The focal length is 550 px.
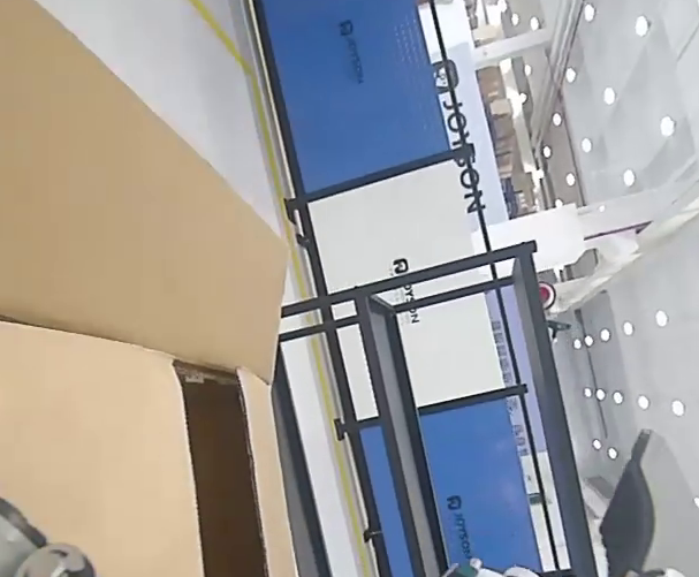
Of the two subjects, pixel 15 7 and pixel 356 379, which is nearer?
pixel 15 7

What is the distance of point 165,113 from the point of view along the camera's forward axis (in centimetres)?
231.4

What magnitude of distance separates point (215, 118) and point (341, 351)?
1.424 metres

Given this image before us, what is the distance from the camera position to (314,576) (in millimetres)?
1373

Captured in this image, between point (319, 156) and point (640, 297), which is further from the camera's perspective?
point (640, 297)

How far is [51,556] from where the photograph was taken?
2.80 inches

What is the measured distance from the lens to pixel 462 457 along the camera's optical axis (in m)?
3.137

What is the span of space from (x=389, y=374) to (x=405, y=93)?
2622 millimetres

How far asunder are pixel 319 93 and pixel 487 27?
2.209m

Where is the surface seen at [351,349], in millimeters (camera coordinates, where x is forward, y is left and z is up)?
(3393, -13, -370)

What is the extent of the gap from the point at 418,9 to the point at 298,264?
5.256 ft

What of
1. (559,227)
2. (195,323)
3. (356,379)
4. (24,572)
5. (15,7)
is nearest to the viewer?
(24,572)

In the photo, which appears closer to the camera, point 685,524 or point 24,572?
point 24,572

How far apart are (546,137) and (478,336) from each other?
9.256 feet

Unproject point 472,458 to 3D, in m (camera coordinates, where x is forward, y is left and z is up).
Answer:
(3.123, -0.729, -0.989)

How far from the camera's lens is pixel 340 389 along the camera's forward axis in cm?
335.8

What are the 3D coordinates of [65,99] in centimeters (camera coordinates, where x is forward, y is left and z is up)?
(23.1, 10.9, 7.2)

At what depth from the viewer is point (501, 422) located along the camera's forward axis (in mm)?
3124

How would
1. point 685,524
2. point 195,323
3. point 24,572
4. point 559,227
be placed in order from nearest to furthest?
point 24,572 → point 685,524 → point 195,323 → point 559,227

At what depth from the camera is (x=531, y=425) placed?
3.117 meters

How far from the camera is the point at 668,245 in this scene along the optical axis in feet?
16.143

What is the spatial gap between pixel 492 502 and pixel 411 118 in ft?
7.526

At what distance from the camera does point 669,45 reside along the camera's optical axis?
14.533ft
